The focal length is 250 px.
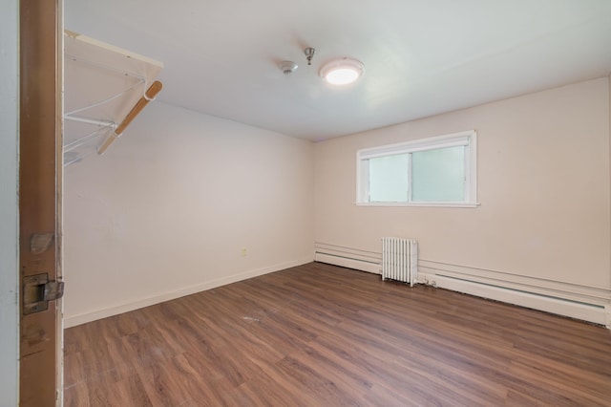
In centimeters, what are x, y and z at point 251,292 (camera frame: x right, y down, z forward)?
(-69, 115, 316)

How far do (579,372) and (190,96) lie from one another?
4.08m

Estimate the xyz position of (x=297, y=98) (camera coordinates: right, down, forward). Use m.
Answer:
(-0.09, -1.19, 2.79)

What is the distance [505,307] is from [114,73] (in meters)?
3.85

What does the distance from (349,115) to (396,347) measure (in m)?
2.73

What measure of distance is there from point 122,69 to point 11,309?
1.02 m

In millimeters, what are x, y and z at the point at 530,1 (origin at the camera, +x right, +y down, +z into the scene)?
(1333, -1197, 1459)

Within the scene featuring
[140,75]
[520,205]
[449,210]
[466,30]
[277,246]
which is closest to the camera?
[140,75]

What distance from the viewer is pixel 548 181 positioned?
260 centimetres

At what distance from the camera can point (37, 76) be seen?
46cm

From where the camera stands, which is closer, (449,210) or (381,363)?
(381,363)

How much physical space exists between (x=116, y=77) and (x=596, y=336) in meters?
3.91

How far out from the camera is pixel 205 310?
2672mm

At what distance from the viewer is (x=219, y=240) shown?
3.42 m

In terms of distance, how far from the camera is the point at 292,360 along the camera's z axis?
184 cm

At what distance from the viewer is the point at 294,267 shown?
4.41 meters

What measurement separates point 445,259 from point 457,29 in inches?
104

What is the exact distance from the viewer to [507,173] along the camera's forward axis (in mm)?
2830

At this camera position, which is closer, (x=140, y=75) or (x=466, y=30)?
(x=140, y=75)

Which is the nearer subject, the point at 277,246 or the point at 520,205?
the point at 520,205

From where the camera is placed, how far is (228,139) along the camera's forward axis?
3.51m

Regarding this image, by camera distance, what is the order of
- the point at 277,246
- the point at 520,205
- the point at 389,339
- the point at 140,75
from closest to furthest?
the point at 140,75
the point at 389,339
the point at 520,205
the point at 277,246

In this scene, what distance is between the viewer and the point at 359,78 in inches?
92.3
